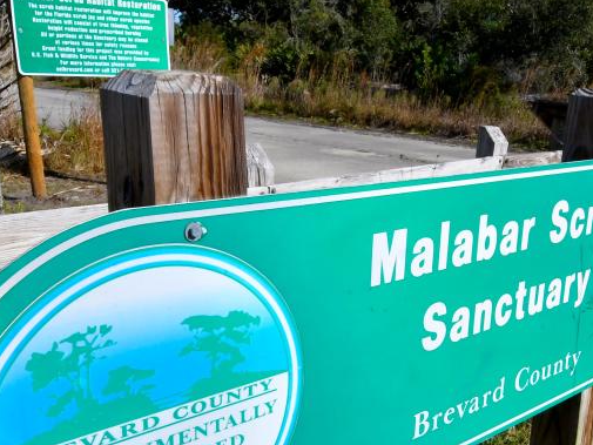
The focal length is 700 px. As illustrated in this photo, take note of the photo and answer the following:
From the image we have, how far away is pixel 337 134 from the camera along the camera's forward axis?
42.2ft

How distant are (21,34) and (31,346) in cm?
551

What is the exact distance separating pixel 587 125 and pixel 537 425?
118cm

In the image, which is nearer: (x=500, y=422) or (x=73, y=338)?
(x=73, y=338)

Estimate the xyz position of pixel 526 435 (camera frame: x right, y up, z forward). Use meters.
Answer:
(1.03, -0.95, 3.03)

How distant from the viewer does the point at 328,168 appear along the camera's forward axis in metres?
8.85

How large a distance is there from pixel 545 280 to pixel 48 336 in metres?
1.43

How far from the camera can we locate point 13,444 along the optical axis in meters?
0.97

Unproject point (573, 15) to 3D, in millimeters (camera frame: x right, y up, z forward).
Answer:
(6178, 4590, 15452)

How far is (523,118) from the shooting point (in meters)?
13.6

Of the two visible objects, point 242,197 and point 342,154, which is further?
point 342,154

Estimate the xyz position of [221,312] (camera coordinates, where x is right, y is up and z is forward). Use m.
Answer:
(-0.12, -0.15, 1.16)

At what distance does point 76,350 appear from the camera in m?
1.01

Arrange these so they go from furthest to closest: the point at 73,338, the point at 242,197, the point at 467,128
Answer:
the point at 467,128
the point at 242,197
the point at 73,338

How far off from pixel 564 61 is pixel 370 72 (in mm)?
4795

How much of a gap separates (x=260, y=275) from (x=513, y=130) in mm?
12765

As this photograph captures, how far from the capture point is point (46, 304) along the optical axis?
38.5 inches

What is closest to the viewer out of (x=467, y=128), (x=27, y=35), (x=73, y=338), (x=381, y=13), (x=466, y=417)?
(x=73, y=338)

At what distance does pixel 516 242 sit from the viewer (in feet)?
5.90

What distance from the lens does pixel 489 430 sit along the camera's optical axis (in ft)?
6.17

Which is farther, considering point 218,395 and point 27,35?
point 27,35

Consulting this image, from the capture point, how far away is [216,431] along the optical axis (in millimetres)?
1193

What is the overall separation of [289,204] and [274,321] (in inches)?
8.3
